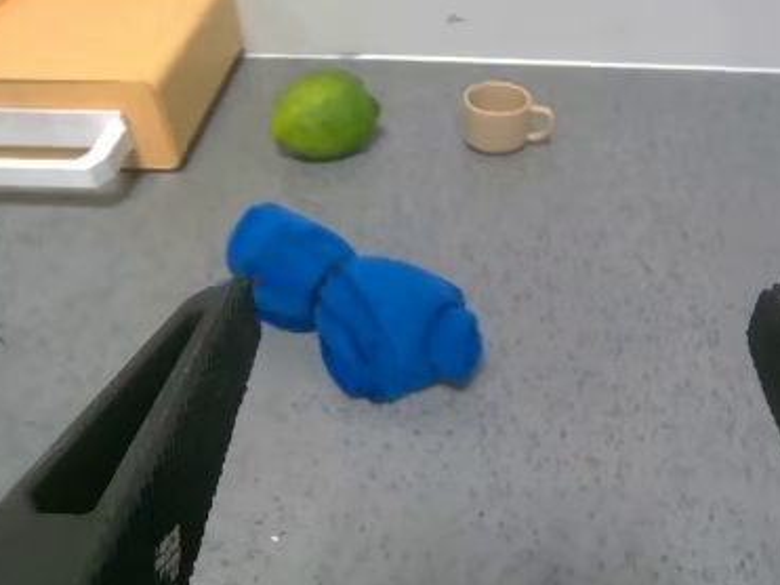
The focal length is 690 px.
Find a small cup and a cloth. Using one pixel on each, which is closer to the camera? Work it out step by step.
Small cup: pixel (501, 106), depth ≈ 56.9 cm
Cloth: pixel (387, 314), depth ≈ 37.2 cm
Comparison: 37.2 < 56.9
Answer: cloth
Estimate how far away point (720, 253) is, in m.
0.48
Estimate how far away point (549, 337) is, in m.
0.43
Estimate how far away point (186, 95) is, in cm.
54.3
